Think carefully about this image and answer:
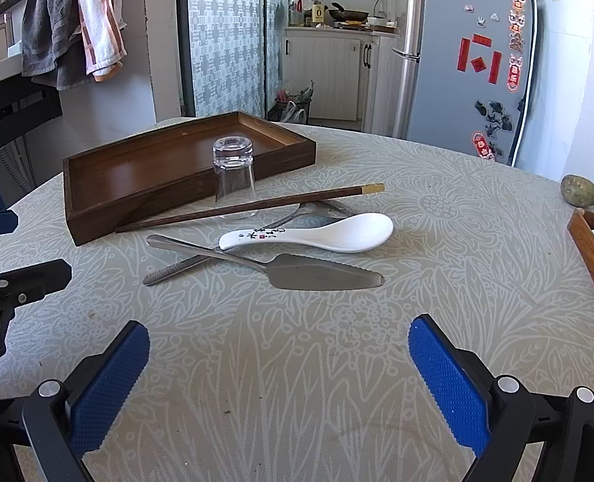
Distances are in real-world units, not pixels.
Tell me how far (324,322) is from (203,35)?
111.8 centimetres

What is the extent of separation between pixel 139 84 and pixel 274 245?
0.702 metres

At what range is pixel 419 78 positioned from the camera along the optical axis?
0.755 m

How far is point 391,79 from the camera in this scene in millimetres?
959

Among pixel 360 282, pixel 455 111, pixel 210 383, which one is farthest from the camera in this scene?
pixel 455 111

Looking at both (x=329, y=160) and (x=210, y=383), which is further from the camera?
(x=329, y=160)

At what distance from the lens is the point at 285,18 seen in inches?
72.32

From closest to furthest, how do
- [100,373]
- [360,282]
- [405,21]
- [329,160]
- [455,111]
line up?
[100,373] < [360,282] < [329,160] < [405,21] < [455,111]

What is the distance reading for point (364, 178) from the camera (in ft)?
1.135

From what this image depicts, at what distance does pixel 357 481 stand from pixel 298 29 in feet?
7.381

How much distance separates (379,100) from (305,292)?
1.194m

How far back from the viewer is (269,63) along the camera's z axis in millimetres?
1704

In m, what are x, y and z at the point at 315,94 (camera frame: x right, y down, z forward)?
(0.141, -1.005, 2.032)

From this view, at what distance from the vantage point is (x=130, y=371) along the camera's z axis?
0.282 feet

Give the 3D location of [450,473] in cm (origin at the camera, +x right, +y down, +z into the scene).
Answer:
(7.8, 11.5, 11.2)

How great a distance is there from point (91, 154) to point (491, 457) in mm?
451

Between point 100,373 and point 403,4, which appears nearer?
point 100,373

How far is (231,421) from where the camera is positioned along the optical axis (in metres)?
0.138

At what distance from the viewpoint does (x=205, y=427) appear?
0.437ft

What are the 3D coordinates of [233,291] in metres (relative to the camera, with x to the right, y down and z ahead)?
(-0.042, 0.034, 0.208)

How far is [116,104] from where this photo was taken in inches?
28.18

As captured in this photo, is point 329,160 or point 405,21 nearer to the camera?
point 329,160

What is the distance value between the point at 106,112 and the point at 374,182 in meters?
0.803
